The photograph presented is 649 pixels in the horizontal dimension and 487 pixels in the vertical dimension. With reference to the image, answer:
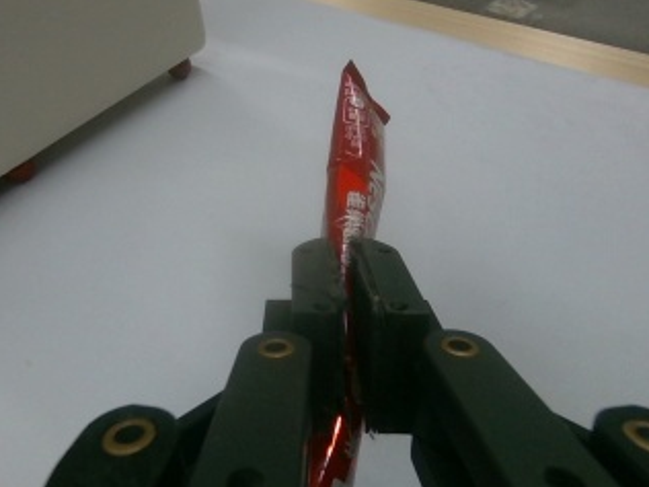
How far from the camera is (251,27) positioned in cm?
34.2

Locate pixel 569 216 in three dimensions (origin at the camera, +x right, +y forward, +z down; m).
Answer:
(0.119, 0.224, -0.013)

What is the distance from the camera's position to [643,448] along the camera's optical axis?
0.055 metres

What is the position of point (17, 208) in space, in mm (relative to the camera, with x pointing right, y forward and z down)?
(-160, 222, -18)

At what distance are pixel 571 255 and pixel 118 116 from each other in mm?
264

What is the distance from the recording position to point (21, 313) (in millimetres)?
183

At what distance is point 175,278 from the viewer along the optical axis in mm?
196

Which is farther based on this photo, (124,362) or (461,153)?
(461,153)

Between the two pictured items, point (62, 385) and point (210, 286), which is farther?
point (210, 286)

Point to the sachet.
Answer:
(358, 183)

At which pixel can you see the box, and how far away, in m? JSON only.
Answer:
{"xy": [52, 68], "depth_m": 0.211}

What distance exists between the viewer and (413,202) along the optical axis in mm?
228

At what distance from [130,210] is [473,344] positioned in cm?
19.5

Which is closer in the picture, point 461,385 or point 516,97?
point 461,385

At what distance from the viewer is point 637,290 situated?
197 millimetres

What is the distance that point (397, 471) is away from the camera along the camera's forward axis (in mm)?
149

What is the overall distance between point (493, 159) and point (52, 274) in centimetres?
23.1

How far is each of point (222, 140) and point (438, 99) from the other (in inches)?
5.39

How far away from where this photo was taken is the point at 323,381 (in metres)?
0.081
